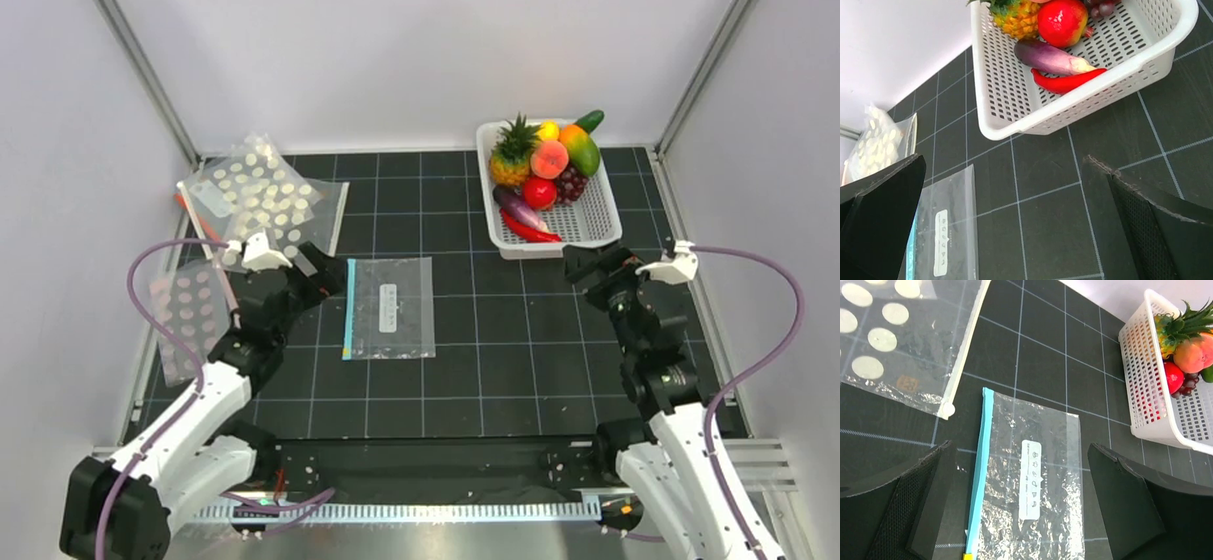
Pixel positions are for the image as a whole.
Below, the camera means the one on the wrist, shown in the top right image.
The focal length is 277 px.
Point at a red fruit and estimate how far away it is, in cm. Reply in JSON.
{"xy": [1062, 22], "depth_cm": 39.1}
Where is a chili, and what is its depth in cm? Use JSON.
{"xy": [1065, 81], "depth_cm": 38.9}
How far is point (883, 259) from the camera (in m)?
0.11
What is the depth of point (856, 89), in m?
0.80
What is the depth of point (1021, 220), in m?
0.40
